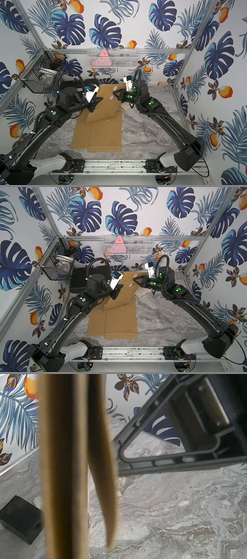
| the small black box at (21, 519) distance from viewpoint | 437 millimeters. |
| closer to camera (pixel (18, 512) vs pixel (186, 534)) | Pixel (18, 512). |
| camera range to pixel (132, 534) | 508 millimeters. |
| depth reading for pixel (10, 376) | 486 millimeters. |
